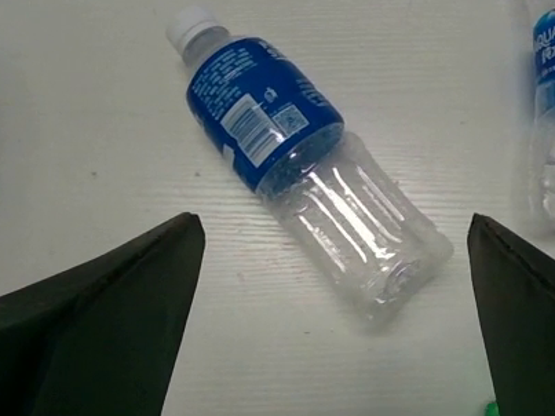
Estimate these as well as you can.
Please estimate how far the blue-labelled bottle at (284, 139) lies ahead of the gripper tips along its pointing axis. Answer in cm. 10.2 cm
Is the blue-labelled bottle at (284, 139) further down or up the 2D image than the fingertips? Up
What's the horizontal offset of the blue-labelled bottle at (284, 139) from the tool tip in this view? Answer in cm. Left 3.1 cm
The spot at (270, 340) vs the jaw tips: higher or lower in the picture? Lower
